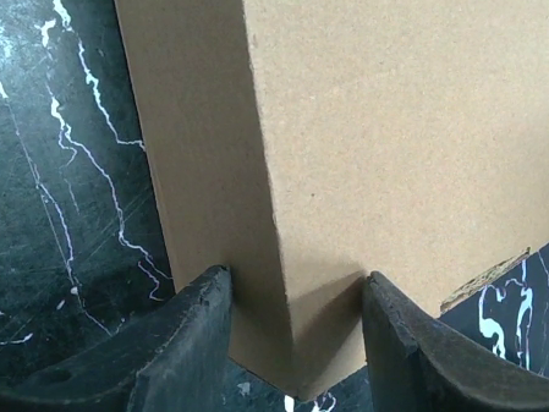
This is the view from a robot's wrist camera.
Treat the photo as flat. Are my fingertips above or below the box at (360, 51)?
below
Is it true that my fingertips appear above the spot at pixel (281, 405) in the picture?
yes
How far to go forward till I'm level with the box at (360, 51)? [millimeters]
38mm
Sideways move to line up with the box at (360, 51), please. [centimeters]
1.7cm to the right
